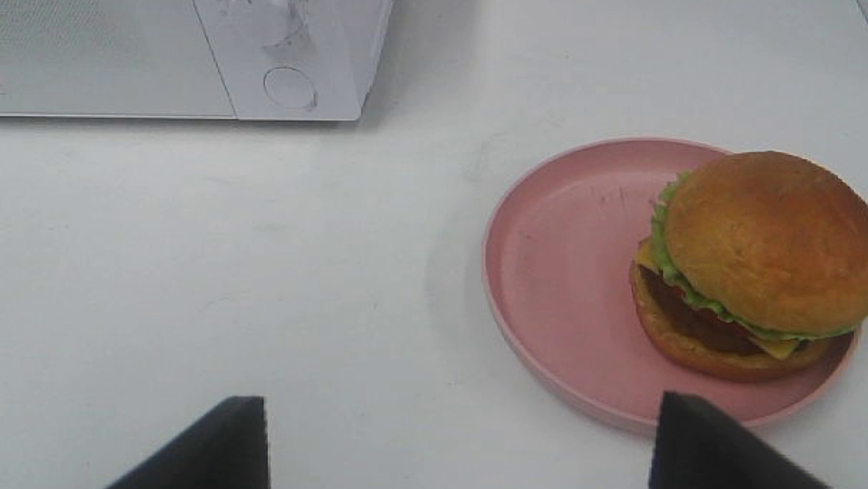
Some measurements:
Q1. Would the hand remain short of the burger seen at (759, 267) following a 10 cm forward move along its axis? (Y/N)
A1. Y.

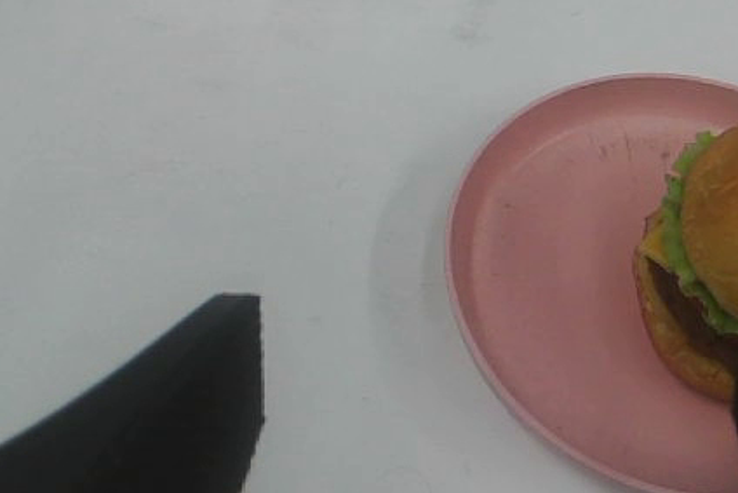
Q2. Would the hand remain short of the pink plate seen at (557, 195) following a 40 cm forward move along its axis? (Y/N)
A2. N.

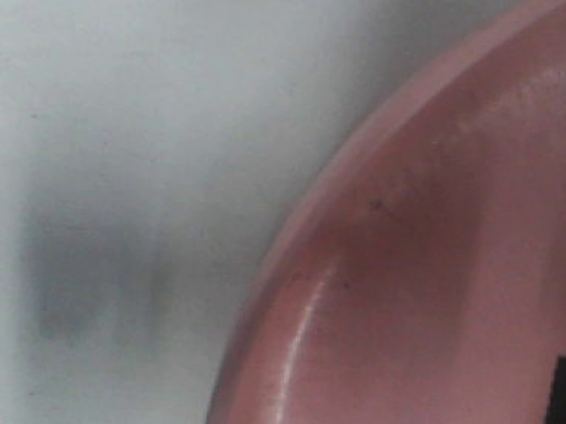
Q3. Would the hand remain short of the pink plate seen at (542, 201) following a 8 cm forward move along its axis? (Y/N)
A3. N.

